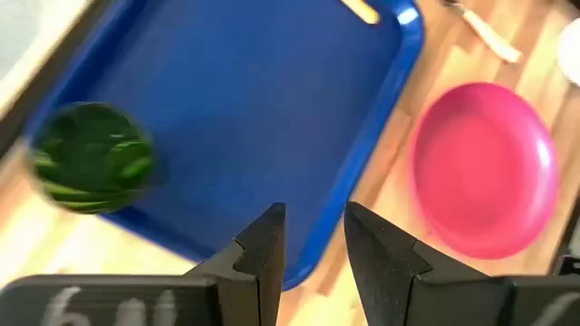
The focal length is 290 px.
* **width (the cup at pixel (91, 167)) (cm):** 8.8
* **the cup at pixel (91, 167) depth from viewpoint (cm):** 23.3
